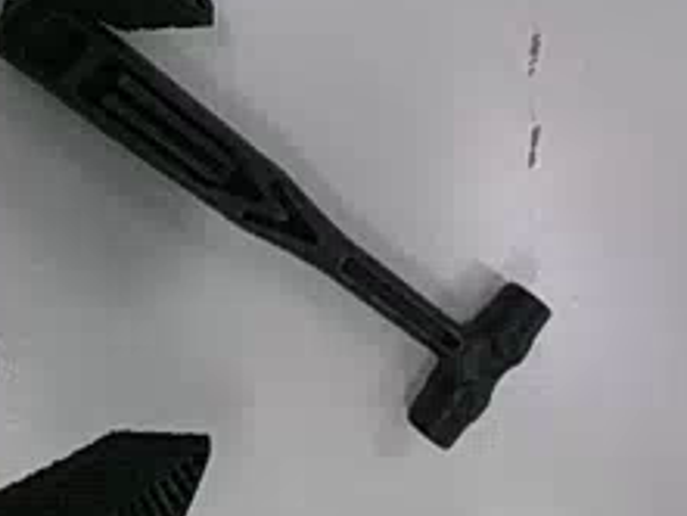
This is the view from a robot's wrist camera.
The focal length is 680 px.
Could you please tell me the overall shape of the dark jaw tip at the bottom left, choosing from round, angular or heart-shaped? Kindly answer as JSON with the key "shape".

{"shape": "angular"}

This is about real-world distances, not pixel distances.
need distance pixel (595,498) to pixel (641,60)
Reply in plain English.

roughly 24.5 cm

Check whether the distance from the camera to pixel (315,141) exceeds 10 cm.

yes

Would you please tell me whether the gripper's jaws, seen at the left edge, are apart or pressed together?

The gripper's jaws are apart, with a wide gap between them.

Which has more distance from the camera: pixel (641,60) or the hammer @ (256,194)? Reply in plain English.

Pixel (641,60) sits farther back.

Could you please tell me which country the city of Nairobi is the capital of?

Nairobi is the capital of Kenya.

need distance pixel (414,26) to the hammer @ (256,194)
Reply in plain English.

~7.7 cm

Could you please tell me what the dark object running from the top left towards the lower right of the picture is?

It is a dark hammer with a double-faced head.

